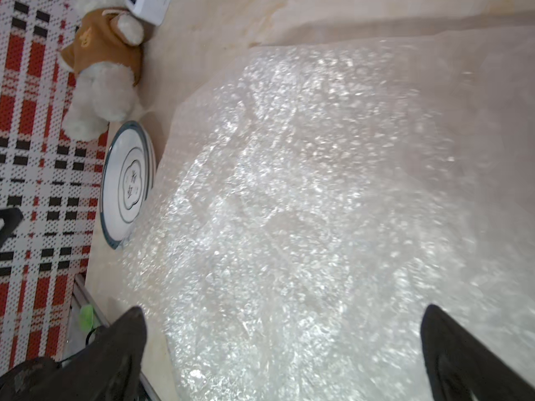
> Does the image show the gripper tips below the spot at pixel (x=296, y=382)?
no
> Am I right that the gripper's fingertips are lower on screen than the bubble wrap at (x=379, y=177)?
yes
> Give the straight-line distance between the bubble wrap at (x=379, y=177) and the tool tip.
0.137 m
